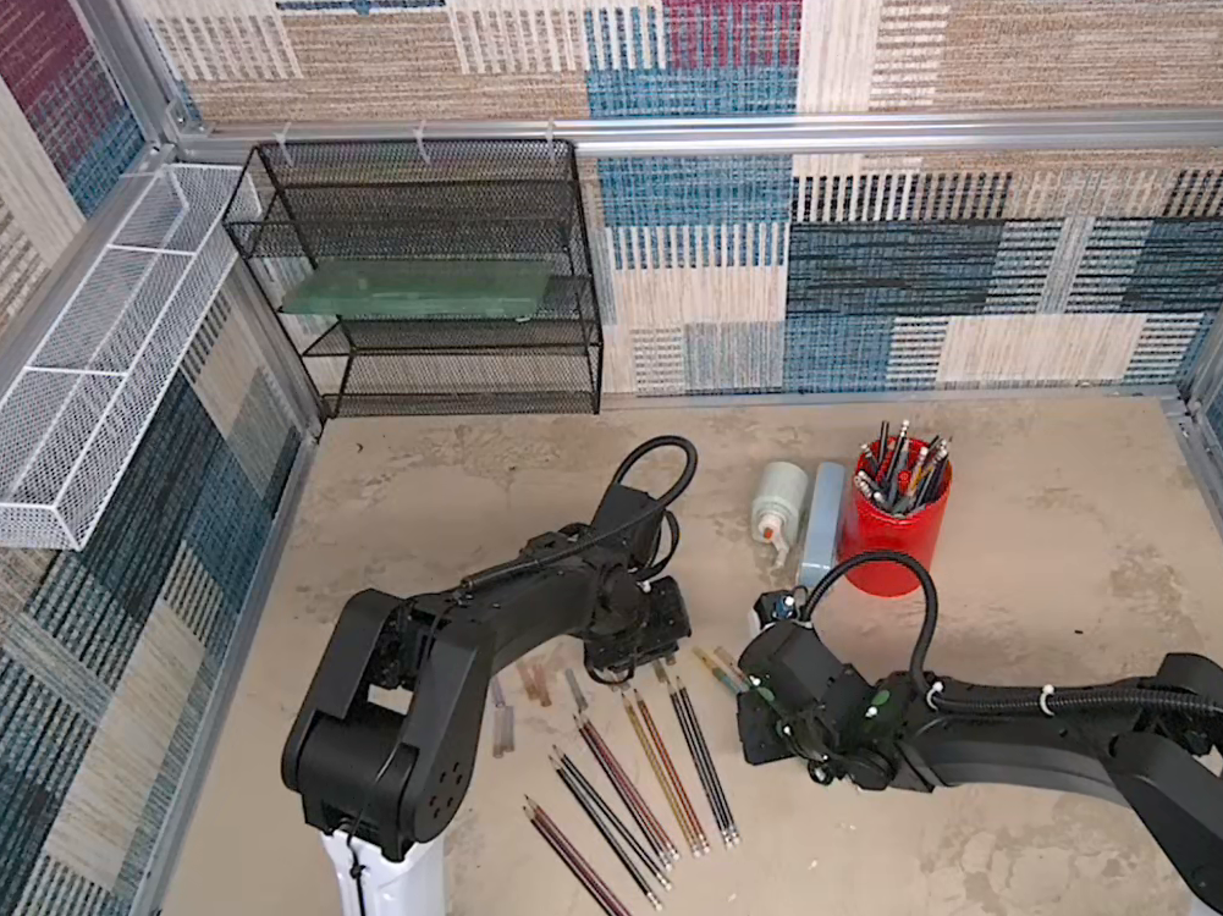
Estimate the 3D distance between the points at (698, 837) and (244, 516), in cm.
66.8
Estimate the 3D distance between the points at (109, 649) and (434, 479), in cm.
40.4
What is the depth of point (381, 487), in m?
1.155
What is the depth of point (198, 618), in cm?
100.4
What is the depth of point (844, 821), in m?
0.869
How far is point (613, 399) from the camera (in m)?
1.269
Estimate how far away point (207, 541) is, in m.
1.025
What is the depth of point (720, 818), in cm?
87.9
